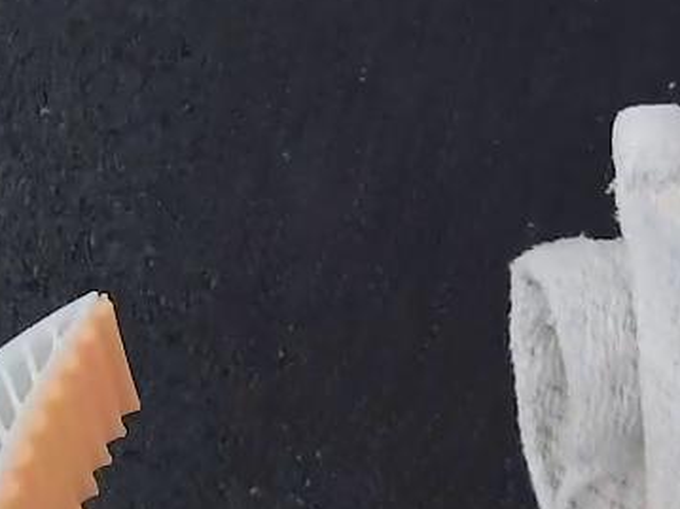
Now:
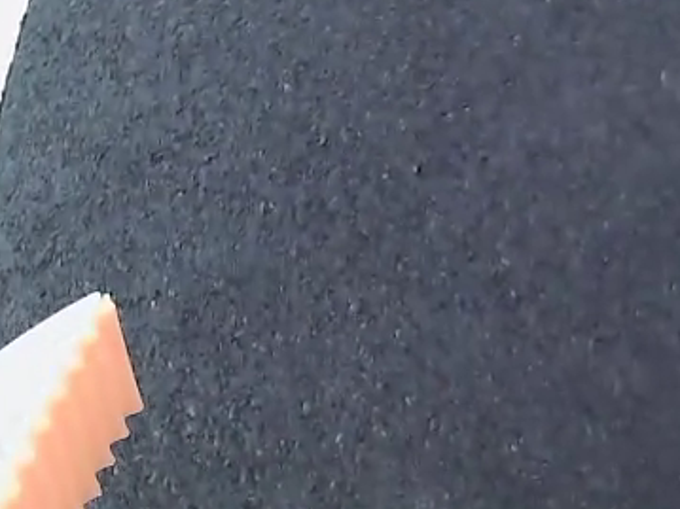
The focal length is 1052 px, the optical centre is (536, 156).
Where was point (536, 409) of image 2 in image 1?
[62, 61]
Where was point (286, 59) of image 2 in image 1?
out of view
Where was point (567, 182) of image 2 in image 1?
out of view
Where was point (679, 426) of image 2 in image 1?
[227, 59]
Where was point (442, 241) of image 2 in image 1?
out of view
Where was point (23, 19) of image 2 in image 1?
out of view
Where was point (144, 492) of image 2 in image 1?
out of view
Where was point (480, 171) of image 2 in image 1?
out of view
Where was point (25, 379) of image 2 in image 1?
on the gripper
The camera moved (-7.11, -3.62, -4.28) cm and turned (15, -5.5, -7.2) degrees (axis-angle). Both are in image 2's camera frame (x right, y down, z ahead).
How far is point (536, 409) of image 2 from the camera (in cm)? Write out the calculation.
Same point in image 1: (62, 61)
Lens distortion: too large to triangulate
Depth by eye ≈ 22.6 cm
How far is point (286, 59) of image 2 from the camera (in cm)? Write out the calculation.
Same point in image 1: out of view, so can't triangulate
Depth by eye ≈ 25.0 cm
